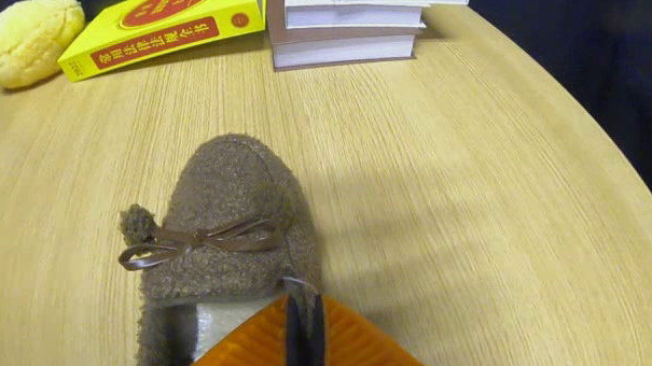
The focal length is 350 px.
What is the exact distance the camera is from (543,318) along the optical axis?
0.184 metres

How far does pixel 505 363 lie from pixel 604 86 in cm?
76.3

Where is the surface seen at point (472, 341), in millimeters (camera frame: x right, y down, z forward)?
(89, 112, 181)

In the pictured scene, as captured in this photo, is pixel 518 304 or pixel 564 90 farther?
pixel 564 90

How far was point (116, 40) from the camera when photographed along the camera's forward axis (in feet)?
1.042

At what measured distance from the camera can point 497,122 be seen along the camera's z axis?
298 mm

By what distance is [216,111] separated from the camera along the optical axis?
0.311 metres

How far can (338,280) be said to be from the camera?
211mm

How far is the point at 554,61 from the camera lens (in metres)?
0.731

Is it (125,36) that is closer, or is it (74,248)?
(74,248)

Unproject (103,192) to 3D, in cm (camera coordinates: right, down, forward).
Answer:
(-18.2, 1.2, 25.1)

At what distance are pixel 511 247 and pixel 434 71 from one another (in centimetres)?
22.9

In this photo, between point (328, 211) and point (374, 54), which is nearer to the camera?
point (328, 211)

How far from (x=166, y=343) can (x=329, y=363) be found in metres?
0.074

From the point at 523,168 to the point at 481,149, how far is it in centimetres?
4.2

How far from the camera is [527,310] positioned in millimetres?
189

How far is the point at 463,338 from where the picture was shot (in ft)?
0.603
